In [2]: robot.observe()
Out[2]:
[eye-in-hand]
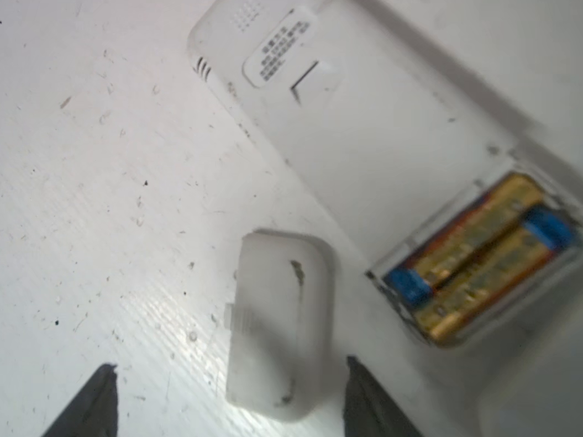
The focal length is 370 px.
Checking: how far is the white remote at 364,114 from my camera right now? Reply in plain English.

I'd estimate 11.3 cm.

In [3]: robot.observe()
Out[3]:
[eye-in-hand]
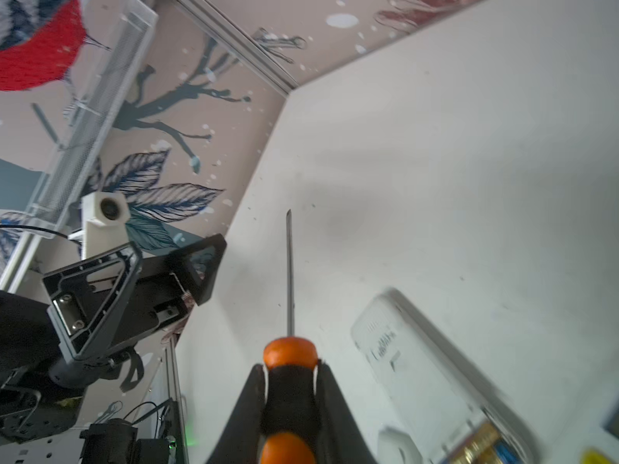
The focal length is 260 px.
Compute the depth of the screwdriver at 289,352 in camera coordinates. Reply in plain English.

Depth: 8.3 cm.

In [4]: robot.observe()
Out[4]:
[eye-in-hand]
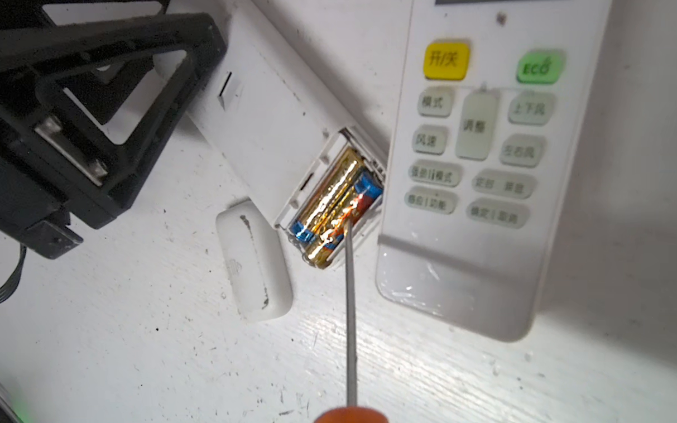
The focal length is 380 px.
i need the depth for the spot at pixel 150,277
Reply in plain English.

It's 23.9 cm away.

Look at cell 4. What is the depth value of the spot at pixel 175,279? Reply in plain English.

Roughly 22.5 cm from the viewpoint.

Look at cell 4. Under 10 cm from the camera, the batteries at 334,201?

No.

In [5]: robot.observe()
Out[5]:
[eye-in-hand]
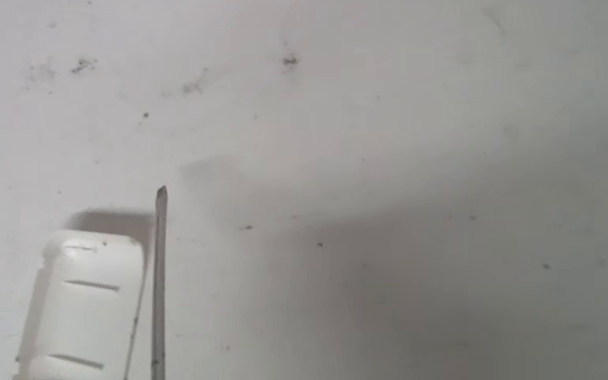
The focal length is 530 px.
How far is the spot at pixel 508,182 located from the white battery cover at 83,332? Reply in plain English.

Close to 12.8 cm.

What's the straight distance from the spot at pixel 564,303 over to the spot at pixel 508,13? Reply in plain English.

It's about 7.4 cm.

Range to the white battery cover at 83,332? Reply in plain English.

Looks like 16.0 cm.

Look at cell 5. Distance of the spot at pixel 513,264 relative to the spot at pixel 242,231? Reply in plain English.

Around 6.9 cm.

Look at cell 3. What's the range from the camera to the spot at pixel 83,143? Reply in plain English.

Estimated at 50.6 cm.

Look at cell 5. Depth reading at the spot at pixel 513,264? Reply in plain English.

Roughly 14.6 cm from the viewpoint.

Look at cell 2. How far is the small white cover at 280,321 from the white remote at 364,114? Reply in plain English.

Just about 6.6 cm.

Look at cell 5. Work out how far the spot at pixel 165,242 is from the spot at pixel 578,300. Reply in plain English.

Close to 10.6 cm.

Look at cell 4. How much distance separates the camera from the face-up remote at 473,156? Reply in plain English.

It's roughly 11.1 cm from the lens.

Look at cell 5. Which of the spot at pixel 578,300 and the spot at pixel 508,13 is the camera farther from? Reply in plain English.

It would be the spot at pixel 508,13.

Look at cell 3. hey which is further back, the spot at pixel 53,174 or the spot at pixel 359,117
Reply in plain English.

Looks like the spot at pixel 53,174.

